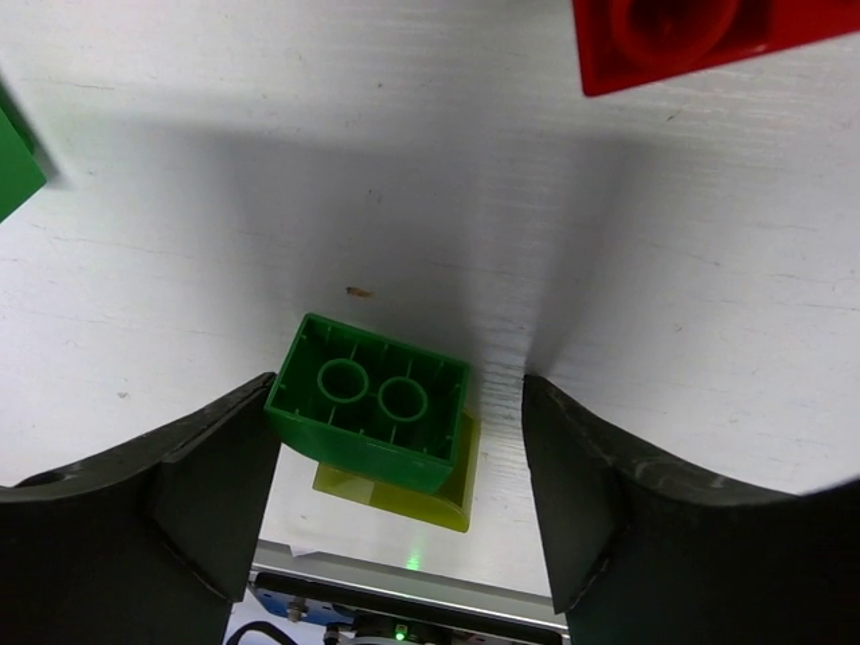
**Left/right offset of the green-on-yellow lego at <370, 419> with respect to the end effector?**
Approximately 7 millimetres to the left.

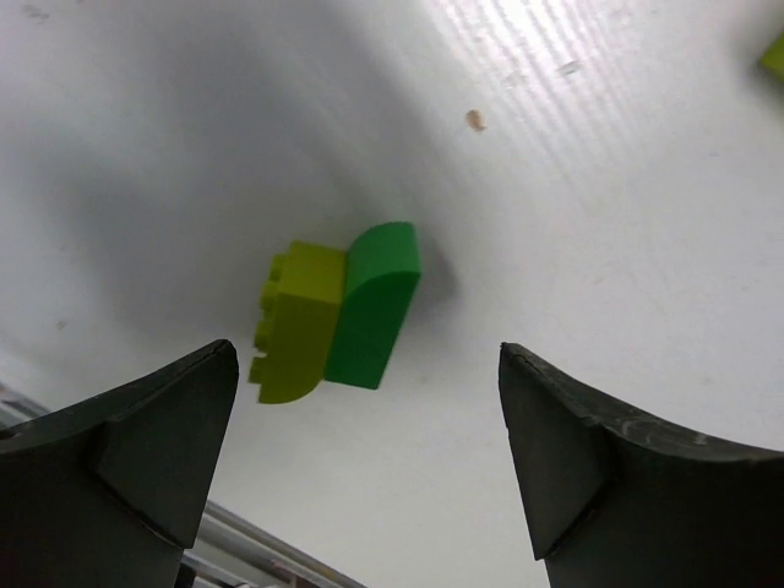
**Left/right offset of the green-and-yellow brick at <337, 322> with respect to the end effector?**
Approximately 8 millimetres to the left.

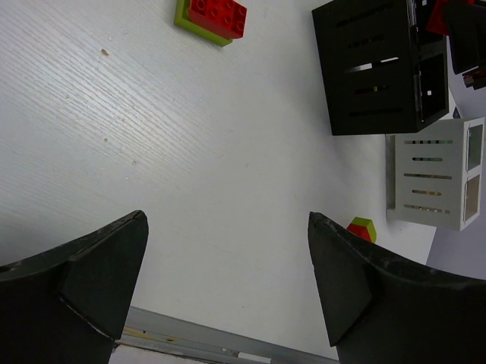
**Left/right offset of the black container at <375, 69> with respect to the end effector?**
Approximately 185 millimetres to the right.

